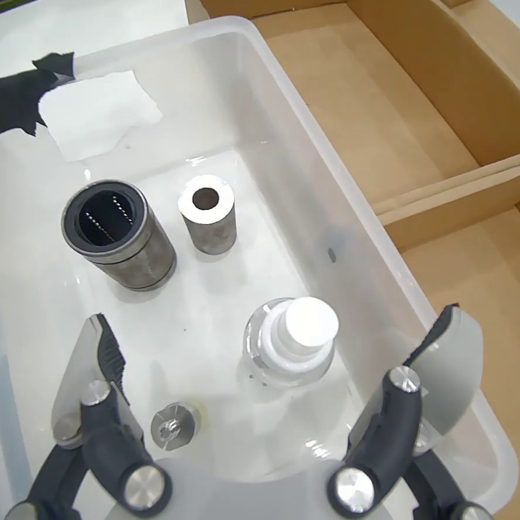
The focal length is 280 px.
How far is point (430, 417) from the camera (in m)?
0.084
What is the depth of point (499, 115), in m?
0.226
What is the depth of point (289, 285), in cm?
22.6
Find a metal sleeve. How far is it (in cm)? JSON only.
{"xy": [207, 221], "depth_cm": 18.4}
